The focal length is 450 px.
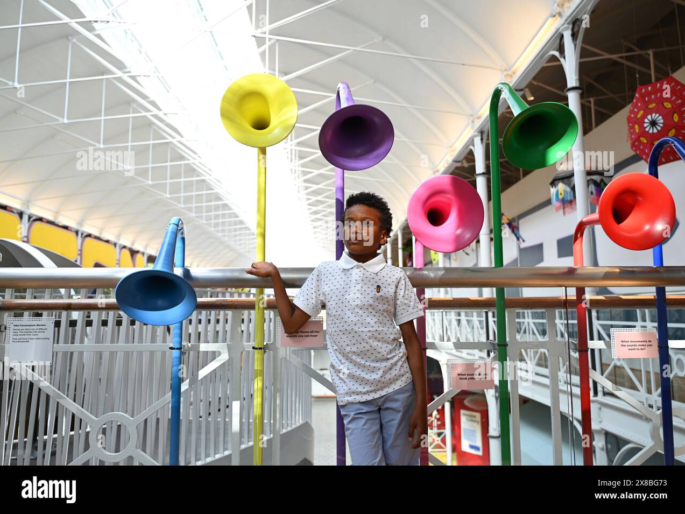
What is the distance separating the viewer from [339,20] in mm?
8750

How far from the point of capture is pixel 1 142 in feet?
36.3

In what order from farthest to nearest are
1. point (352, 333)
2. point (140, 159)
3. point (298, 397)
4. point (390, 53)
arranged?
point (140, 159) > point (390, 53) > point (298, 397) > point (352, 333)

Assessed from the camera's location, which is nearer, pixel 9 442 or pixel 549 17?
pixel 9 442

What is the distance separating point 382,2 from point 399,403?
7925 mm

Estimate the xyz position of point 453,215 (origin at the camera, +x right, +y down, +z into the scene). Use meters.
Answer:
(0.39, -0.15, 1.58)

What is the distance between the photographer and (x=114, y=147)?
1318 centimetres

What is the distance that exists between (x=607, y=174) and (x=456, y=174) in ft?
19.0

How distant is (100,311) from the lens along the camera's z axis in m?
1.77

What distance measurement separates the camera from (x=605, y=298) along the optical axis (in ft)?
5.71

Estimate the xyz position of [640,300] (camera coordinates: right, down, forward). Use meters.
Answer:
(1.17, 0.17, 1.77)

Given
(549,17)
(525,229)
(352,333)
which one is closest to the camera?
(352,333)

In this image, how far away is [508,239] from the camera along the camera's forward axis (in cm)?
1128

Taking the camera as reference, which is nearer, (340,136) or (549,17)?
(340,136)

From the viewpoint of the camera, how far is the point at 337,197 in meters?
1.73

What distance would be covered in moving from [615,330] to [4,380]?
7.91 ft

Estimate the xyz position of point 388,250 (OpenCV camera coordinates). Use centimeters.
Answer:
(205, -31, 2016)

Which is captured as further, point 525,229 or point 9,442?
point 525,229

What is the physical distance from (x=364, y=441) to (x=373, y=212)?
73 centimetres

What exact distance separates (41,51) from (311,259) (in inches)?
1037

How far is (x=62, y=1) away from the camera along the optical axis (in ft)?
28.9

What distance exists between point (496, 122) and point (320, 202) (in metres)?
22.2

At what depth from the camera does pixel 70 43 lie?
28.7 feet
